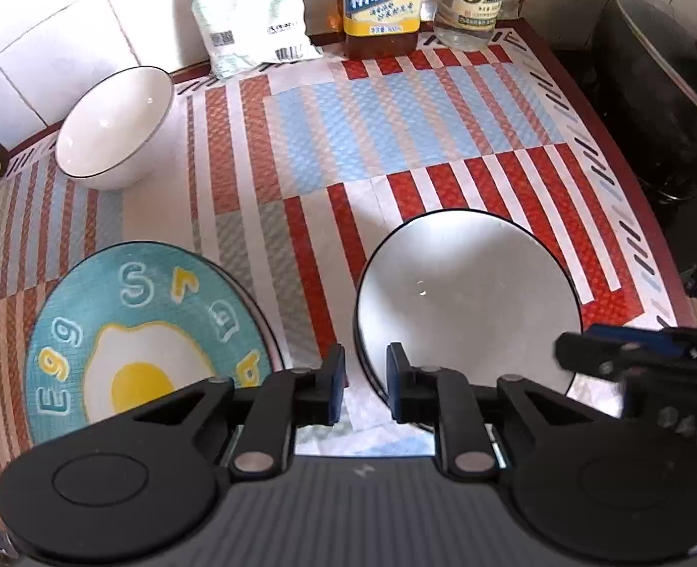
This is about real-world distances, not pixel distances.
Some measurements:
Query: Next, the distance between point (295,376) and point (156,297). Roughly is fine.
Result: Looks like 18 centimetres.
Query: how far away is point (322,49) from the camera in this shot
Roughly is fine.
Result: Approximately 33 centimetres.
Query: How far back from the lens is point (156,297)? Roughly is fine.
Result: 23 centimetres from the camera.
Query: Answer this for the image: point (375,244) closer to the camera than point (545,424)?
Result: no
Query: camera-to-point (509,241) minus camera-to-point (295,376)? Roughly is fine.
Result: By about 9 centimetres.
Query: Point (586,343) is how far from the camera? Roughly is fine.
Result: I'd say 15 centimetres.
